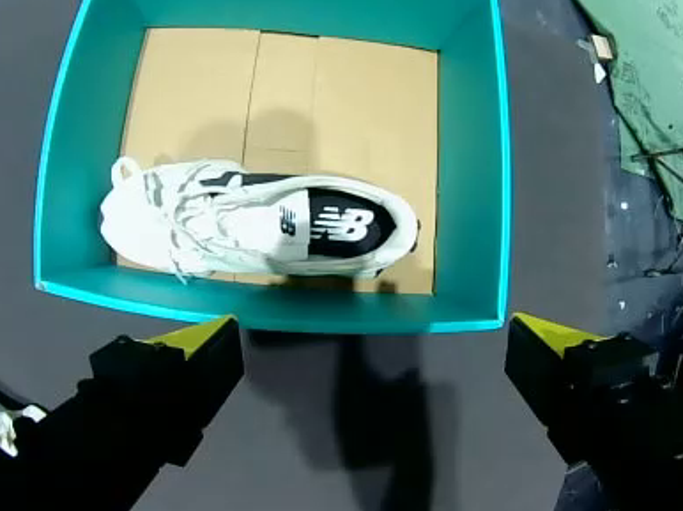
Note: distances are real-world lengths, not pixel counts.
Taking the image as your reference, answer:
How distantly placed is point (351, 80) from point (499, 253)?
0.247 metres

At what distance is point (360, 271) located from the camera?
29.7 centimetres

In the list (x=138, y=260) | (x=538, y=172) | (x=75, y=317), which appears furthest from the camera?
(x=538, y=172)

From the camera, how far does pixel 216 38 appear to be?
35.2cm

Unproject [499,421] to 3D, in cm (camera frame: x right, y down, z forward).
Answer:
(20.1, 23.1, 43.4)

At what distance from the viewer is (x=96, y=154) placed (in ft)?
0.980

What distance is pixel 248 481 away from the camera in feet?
1.289

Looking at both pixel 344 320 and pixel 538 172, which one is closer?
pixel 344 320

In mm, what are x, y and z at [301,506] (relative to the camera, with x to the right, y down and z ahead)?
(-58, 328, 404)

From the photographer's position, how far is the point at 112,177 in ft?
1.025

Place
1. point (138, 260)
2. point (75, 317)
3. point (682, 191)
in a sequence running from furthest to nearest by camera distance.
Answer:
1. point (682, 191)
2. point (75, 317)
3. point (138, 260)

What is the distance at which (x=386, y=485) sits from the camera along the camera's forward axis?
1.370ft

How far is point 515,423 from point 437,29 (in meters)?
0.507

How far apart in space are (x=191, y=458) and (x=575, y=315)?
528 mm

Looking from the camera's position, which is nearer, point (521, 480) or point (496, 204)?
point (496, 204)

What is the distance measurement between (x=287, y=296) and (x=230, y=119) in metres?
0.192

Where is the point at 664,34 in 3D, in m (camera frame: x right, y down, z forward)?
(2.012, -1.274, 1.363)

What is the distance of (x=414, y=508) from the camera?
427 millimetres

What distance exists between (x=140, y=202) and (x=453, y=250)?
0.297 metres

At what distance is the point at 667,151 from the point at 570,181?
1.556 metres

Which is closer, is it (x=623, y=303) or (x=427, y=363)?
(x=427, y=363)

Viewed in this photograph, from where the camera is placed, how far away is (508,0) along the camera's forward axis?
3.886 ft

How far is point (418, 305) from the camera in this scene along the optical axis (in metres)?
0.340
